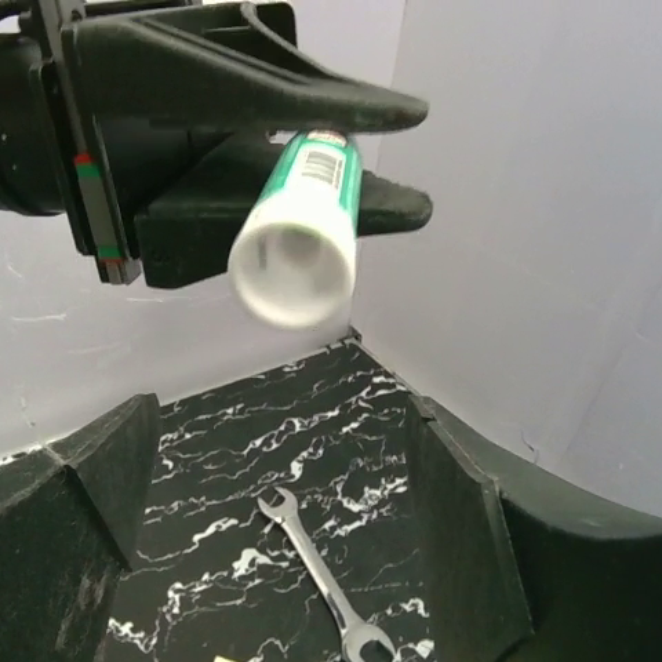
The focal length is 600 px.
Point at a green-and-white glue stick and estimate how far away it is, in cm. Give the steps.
Position in the image: (294, 248)
Opposite edges: (243, 225), (354, 232)
Size in pixels = √((354 - 243)² + (232 - 225)²) = 111 px
True size ≈ 1.8 cm
Distance from the camera = focal length · true size / size in pixels = 600 · 1.8 / 111 = 9.7 cm
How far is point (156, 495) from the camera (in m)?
0.662
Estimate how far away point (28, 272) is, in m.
0.631
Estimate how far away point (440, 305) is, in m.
0.829
